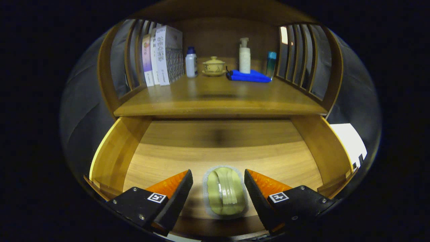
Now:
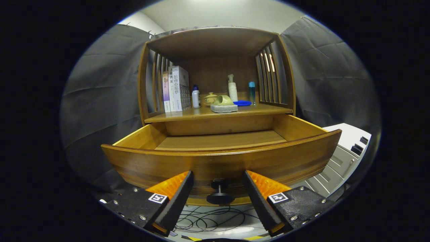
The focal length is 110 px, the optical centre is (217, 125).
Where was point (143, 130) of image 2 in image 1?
[115, 131]
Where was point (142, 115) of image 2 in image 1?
[109, 103]
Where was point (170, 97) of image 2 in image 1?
[152, 66]
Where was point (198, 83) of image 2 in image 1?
[195, 45]
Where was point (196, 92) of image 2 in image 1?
[192, 56]
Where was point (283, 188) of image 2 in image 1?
on the gripper
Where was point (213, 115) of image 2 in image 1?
[221, 107]
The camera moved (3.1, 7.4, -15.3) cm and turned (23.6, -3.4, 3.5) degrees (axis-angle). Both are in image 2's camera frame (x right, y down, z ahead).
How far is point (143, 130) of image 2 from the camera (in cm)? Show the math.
Match in image 1: (115, 131)
Lens distortion: too large to triangulate
Depth ~ 30.1 cm
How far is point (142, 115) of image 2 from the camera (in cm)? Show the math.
Match in image 1: (109, 103)
Lens distortion: too large to triangulate
Depth ~ 32.3 cm
